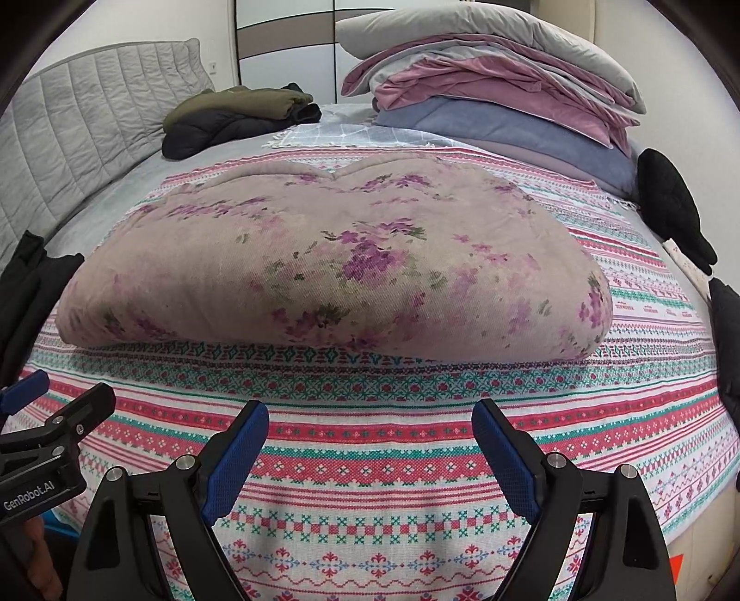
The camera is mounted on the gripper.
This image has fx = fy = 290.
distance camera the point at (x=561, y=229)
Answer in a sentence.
In camera coordinates, the point at (x=561, y=229) has a depth of 23.5cm.

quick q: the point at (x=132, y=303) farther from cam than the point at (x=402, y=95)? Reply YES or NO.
NO

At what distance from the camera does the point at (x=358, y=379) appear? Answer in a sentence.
From the viewpoint of this photo, the point at (x=358, y=379) is 22.9cm away.

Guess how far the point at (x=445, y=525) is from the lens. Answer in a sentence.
The z-distance from the camera to the point at (x=445, y=525) is 15.6cm.

